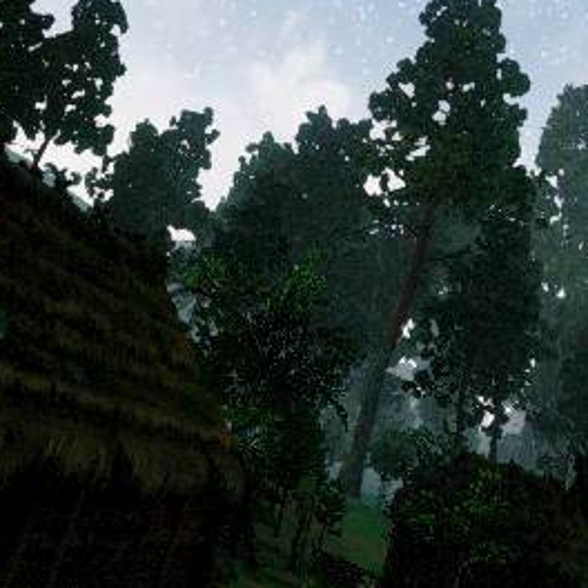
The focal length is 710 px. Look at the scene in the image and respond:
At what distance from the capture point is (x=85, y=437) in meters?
11.7

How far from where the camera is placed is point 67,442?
36.8ft

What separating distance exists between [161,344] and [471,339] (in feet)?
186

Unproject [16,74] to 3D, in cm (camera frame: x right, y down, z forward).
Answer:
(-2070, -1620, 4969)

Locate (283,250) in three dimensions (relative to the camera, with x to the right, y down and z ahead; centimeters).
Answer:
(-67, -270, 4088)

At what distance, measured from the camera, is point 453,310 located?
67.2 m

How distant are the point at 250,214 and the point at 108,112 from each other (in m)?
17.1

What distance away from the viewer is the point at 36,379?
35.7 feet

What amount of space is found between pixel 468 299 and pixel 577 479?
3326cm

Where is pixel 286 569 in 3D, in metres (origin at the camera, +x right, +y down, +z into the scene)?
(-0.46, 10.34, 31.24)

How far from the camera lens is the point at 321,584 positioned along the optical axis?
102 feet

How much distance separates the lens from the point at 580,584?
32.3 m

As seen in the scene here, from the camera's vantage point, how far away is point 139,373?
14985 millimetres

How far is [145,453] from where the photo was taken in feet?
44.3

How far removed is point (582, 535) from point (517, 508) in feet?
12.2

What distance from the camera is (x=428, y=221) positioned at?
74.0m

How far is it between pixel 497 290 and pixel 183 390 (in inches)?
2275
